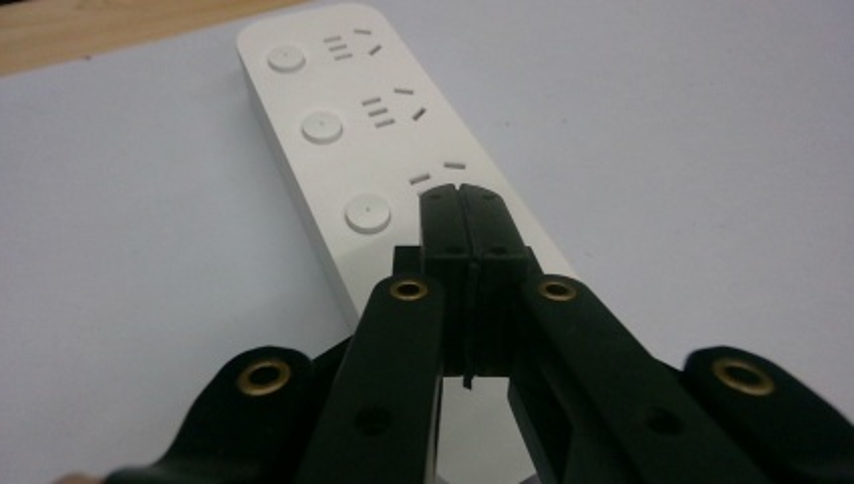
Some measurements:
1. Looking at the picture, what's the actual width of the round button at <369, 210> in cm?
roughly 1.4 centimetres
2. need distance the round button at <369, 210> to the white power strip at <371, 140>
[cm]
roughly 3.3 centimetres
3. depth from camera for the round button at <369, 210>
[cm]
roughly 14.1 centimetres
